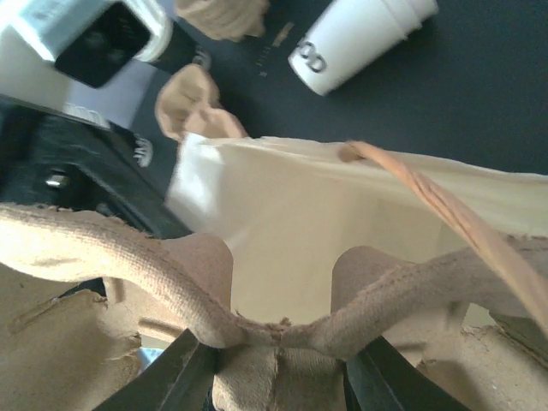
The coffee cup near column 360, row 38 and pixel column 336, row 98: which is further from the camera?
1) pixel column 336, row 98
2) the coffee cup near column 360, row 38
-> 1
